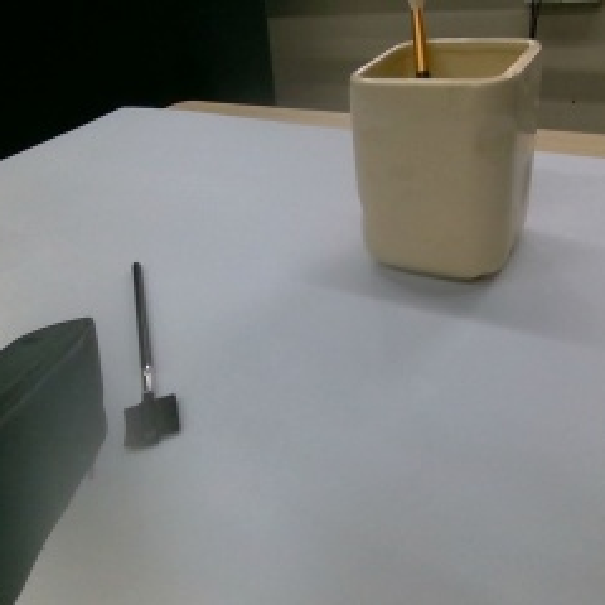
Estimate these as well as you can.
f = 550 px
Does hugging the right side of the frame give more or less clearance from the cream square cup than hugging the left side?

less

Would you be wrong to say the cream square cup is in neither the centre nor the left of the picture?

no

